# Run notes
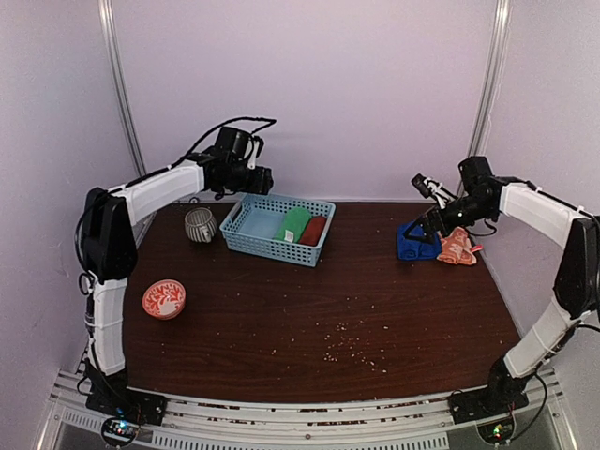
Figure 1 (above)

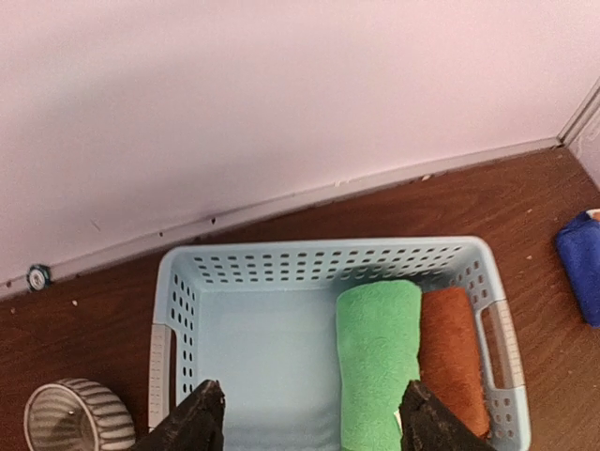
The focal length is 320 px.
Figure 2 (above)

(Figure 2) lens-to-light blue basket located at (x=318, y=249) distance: 27 centimetres
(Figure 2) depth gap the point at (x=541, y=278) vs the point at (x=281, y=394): 8 centimetres
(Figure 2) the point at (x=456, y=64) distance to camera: 28 centimetres
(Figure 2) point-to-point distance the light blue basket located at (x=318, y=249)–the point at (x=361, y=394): 12 centimetres
